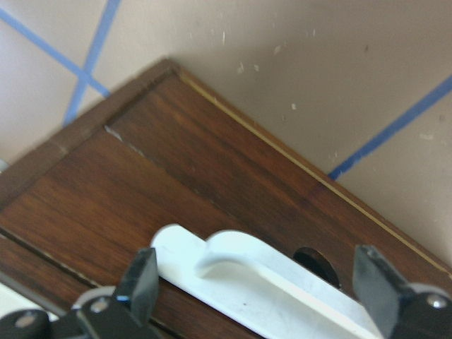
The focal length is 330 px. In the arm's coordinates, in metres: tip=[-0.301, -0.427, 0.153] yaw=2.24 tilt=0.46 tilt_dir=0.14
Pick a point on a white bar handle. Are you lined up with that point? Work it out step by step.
White bar handle: at (240, 265)
Where the gripper would land: (255, 249)
Offset right in the image ~ -0.005 m
Offset up in the image ~ 0.000 m
Image right, in the arm's axes = (cos(yaw), sin(yaw)) = (cos(2.24), sin(2.24)) = (-0.620, 0.784)
Image up, in the arm's axes = (-sin(yaw), cos(yaw)) = (-0.784, -0.620)
Move = offset right * image right + offset up * image up = -0.005 * (-0.620, 0.784) + 0.000 * (-0.784, -0.620) = (0.003, -0.004) m
Goal = tip + move = (-0.301, -0.427) + (0.003, -0.004) = (-0.298, -0.431) m
Length of the move = sqrt(0.003**2 + (-0.004)**2) = 0.005 m
Lined up (within 0.02 m)? 0.005 < 0.02, so yes
